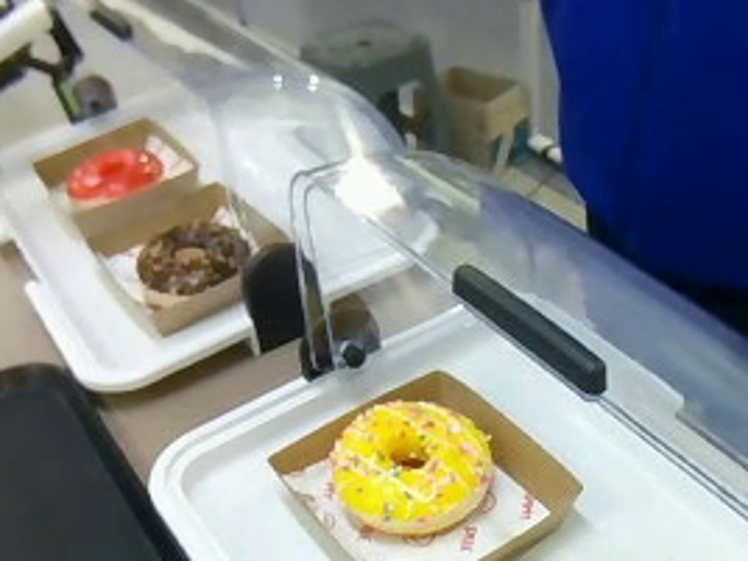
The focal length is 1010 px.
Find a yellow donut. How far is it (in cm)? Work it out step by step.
Position in the image: (411, 461)
Opposite edges: (333, 468), (492, 468)
Size in the image = 492 - 333 = 159 px
True size: about 9.2 cm
Depth = focal length * true size / size in the image = 1010 * 9.2 / 159 = 58.4 cm
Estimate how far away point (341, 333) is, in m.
0.646
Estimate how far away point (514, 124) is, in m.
2.612
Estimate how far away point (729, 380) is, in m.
0.425
